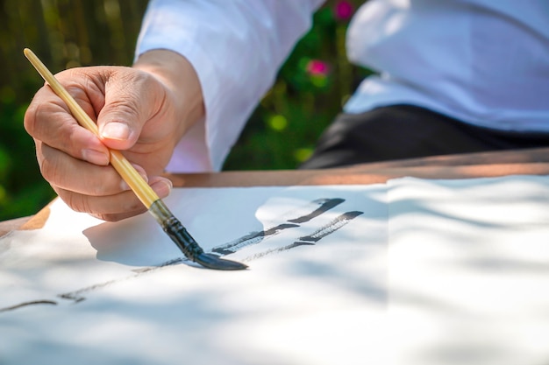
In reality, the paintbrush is 1.0 cm wide.
